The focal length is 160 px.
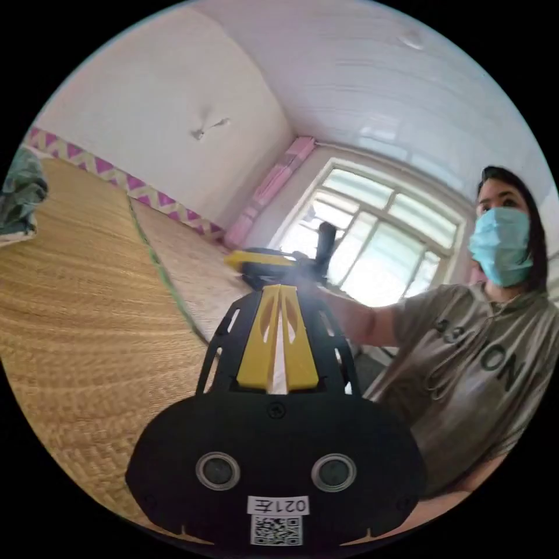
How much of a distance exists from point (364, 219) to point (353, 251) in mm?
567

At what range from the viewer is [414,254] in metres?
1.906

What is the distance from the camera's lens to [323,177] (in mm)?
2500

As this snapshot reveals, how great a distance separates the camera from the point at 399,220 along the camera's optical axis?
1.991 metres

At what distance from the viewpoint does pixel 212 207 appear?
7.505ft

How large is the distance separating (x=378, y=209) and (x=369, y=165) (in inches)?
32.35

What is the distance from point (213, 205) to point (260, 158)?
45.79 inches

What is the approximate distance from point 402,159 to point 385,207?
0.925 m

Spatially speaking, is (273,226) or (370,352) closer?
(370,352)

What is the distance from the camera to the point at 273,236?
8.311 ft

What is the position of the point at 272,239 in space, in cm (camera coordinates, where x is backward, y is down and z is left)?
(-253.8, -70.3, 15.7)

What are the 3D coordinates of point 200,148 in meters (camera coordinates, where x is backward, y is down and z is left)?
(-1.561, -1.793, 1.085)

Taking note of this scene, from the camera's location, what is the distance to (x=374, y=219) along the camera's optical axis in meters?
2.205

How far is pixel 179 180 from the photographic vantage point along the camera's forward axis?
163.9 cm

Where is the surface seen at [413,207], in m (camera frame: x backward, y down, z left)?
(-1.929, -1.207, -2.079)

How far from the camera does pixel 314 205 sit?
8.584ft

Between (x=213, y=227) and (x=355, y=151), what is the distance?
2811 mm

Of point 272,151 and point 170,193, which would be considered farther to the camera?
point 272,151

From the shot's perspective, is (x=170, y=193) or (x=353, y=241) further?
(x=353, y=241)

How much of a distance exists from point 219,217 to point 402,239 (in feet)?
9.571

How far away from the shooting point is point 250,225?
265.2 cm
